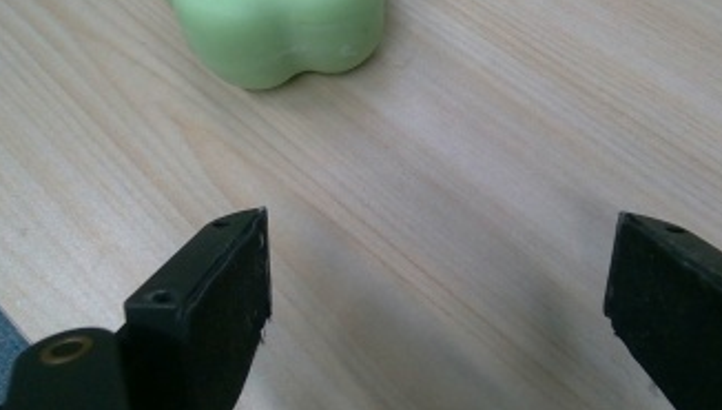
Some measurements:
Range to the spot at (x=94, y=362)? 5.9 cm
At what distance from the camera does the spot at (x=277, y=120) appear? 14.2 cm
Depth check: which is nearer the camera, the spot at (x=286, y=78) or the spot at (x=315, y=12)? the spot at (x=315, y=12)
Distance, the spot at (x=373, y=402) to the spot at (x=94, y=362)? 7.3 cm
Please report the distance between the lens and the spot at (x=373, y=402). 11.6 cm
